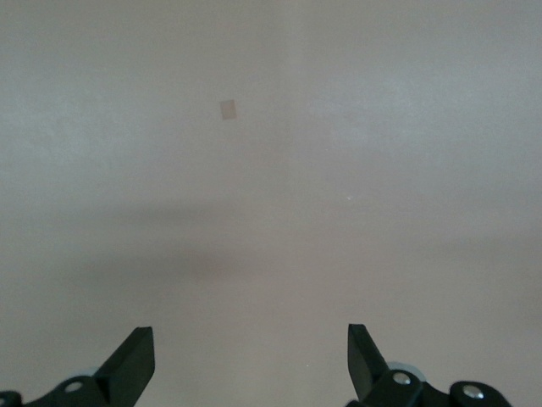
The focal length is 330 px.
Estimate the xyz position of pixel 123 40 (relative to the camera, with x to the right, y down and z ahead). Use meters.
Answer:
(-0.235, -0.261, 0.509)

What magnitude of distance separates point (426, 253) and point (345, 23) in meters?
0.400

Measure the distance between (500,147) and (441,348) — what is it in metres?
0.367

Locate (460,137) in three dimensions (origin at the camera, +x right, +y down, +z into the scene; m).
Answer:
(0.304, -0.113, 0.531)

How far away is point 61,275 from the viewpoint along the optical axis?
579 mm

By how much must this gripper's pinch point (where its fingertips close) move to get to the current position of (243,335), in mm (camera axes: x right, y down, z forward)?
(-45, 171, 433)

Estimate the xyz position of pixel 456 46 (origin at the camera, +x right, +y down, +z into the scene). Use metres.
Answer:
(0.286, -0.251, 0.507)

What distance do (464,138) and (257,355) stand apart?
52.1 cm

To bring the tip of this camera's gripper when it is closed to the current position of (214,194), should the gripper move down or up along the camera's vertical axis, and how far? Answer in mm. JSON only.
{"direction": "up", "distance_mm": 83}

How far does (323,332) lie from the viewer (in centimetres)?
59.5

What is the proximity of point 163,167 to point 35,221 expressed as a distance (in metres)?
0.245

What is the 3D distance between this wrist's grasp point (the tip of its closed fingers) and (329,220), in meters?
0.409

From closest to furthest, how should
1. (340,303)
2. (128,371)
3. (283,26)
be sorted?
(128,371) < (283,26) < (340,303)

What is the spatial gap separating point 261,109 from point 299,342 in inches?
16.39

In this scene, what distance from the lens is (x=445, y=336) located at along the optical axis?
595mm

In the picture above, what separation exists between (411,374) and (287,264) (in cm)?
46.6

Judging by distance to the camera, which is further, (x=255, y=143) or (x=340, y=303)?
(x=340, y=303)

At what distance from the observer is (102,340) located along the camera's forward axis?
60.2 cm

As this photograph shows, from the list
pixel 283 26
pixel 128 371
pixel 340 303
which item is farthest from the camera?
pixel 340 303

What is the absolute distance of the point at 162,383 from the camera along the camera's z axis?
0.617m

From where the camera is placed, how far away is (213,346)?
602mm

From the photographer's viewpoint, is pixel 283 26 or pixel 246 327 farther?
pixel 246 327

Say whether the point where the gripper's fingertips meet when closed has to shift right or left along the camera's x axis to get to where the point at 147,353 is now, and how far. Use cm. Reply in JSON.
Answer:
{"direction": "left", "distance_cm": 4.6}

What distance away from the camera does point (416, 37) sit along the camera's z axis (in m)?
0.505

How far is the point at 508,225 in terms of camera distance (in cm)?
55.6

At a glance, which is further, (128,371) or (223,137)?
(223,137)

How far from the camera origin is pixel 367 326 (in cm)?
59.2
